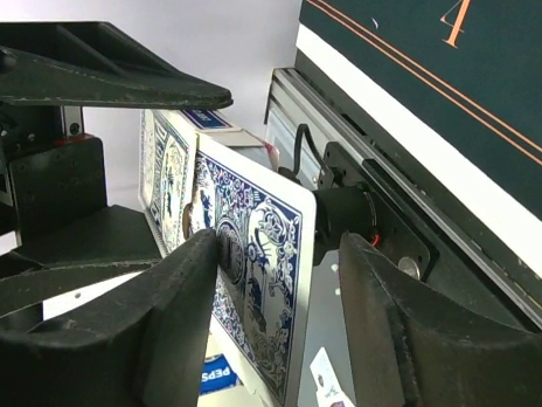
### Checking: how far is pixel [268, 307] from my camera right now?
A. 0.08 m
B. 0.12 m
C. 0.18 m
B

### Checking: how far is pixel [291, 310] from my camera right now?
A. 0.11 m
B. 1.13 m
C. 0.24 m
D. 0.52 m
A

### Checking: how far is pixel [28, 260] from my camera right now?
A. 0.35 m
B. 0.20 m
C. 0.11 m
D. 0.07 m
B

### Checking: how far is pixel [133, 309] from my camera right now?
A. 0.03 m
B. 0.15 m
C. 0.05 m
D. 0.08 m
D

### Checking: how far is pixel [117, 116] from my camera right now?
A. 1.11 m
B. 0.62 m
B

